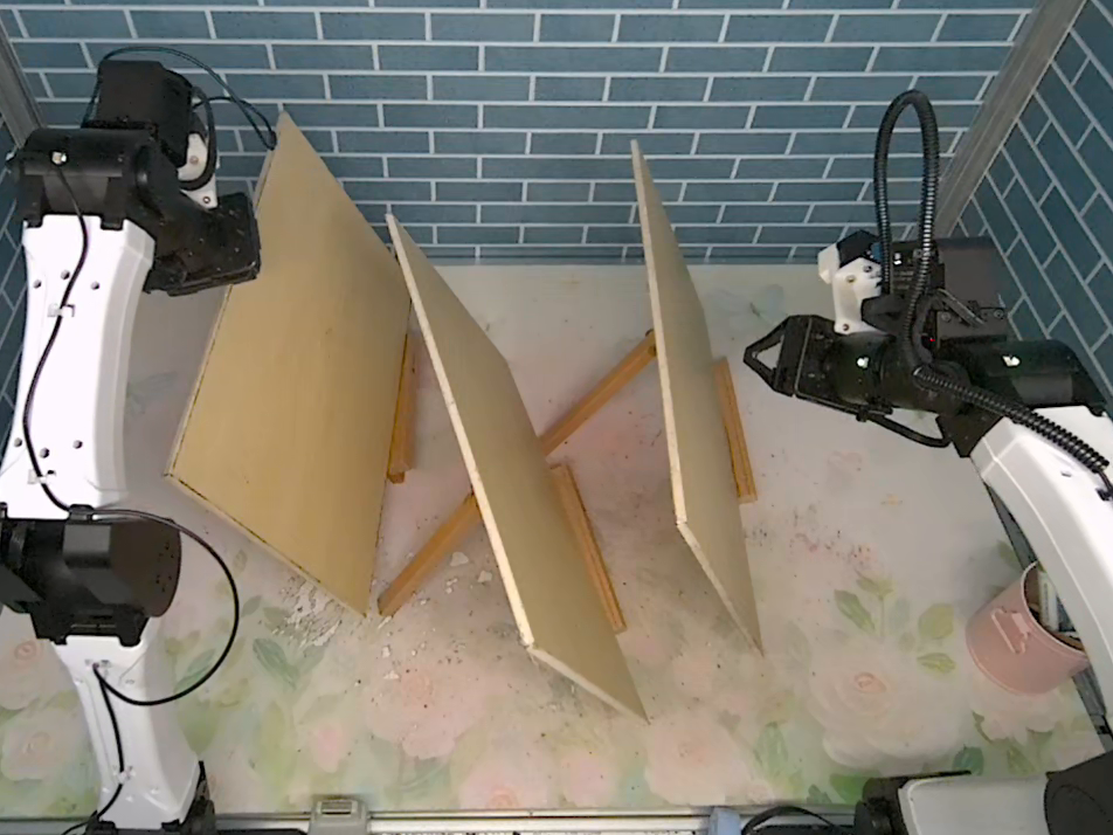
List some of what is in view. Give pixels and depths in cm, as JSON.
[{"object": "left wooden easel", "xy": [402, 447], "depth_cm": 96.7}, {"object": "middle wooden easel", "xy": [407, 451], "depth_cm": 96.3}]
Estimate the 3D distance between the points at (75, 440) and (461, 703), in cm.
51.8
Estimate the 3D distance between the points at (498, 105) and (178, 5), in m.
0.386
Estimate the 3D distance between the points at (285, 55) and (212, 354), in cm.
44.8
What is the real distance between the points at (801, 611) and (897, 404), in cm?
36.5
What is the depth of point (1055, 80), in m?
0.984
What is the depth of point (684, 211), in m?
1.195
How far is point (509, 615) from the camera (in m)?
0.578
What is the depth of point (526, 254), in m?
1.265
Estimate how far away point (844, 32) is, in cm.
99.7
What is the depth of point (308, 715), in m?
0.844
